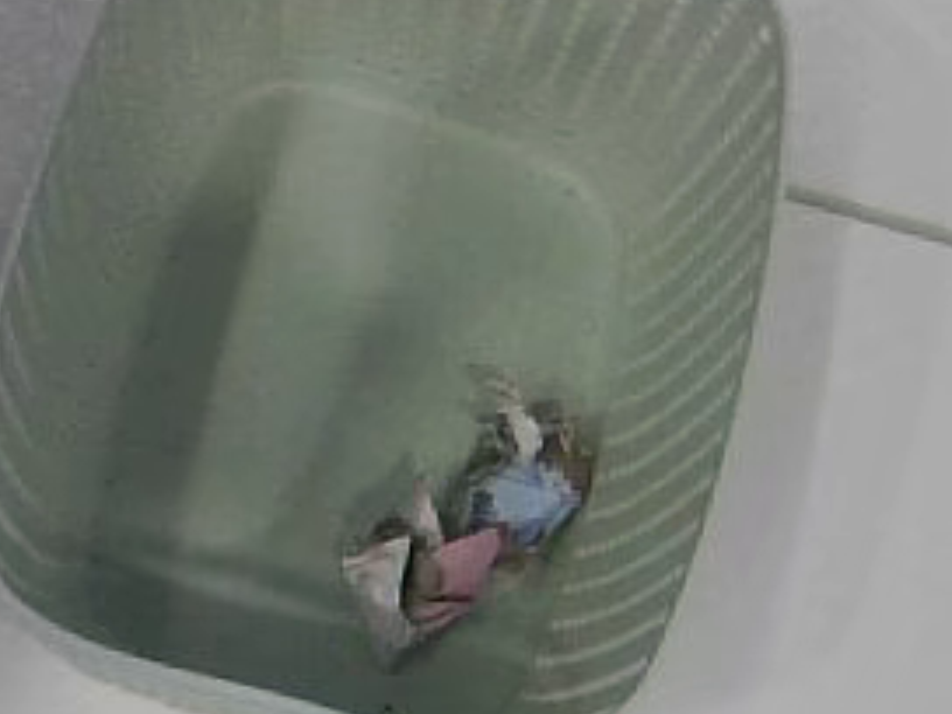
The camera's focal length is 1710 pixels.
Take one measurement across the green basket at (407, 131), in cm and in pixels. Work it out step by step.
Actual size ≈ 15.8 cm
Edge pixels: (41, 184), (741, 368)
Apparent size = √((741 − 41)² + (368 − 184)²) = 724 px
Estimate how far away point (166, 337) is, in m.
0.448
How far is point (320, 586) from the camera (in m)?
0.439
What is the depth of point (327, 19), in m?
0.459
